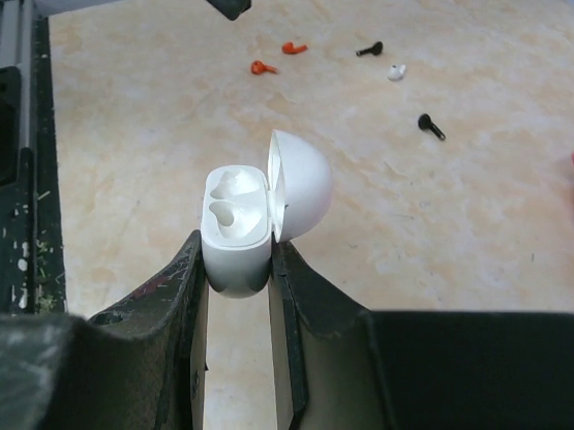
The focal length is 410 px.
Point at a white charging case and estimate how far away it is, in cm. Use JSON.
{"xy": [249, 205], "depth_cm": 12.2}
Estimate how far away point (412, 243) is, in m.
0.335
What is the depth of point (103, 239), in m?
0.350
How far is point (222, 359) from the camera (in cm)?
28.3
